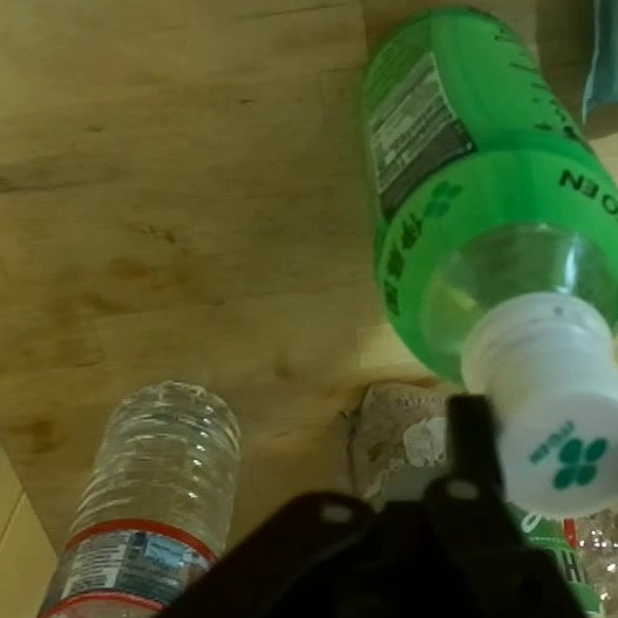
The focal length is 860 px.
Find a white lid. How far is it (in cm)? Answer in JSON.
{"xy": [537, 352], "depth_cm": 16.1}
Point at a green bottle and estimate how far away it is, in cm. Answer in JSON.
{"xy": [506, 255], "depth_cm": 18.4}
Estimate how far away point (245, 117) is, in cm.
33.7
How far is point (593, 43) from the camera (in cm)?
32.8
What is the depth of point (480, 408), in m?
0.157
